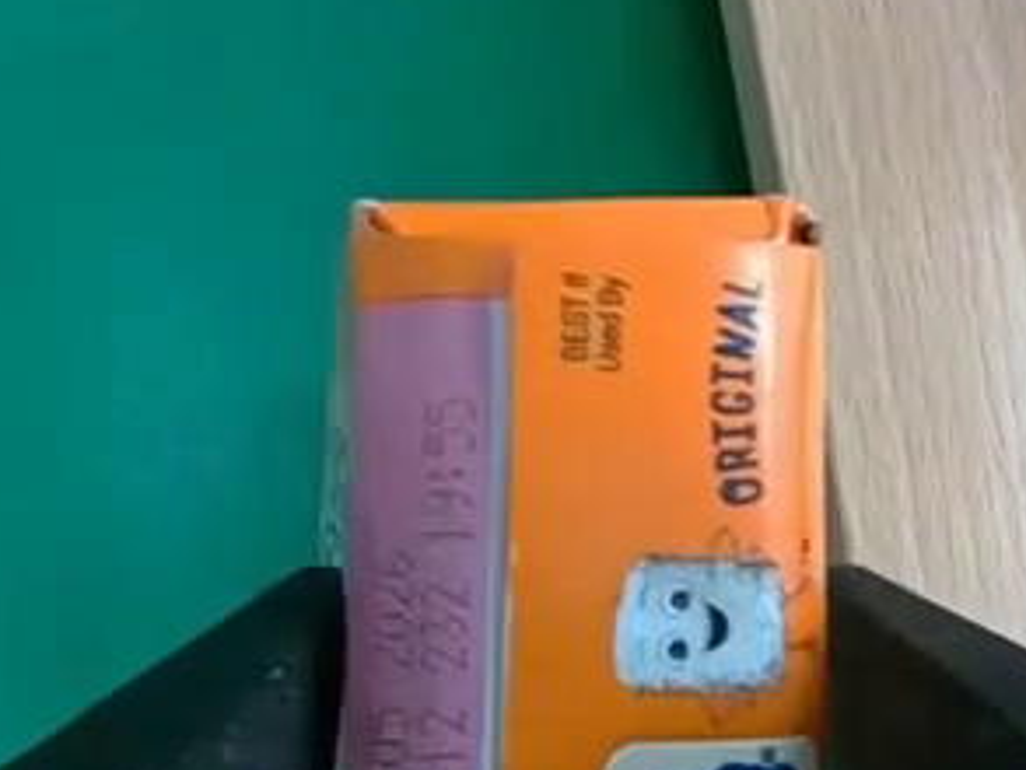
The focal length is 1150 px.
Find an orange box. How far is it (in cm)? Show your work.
Position in the image: (576, 684)
Edges: (348, 633), (824, 633)
Span in the image = 824 - 348 = 476 px
Real span ~ 3.7 cm
Distance = focal length * real span / span in the image = 1150 * 3.7 / 476 = 8.9 cm
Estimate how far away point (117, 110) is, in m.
0.21
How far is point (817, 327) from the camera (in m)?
0.09
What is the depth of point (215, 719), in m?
0.07
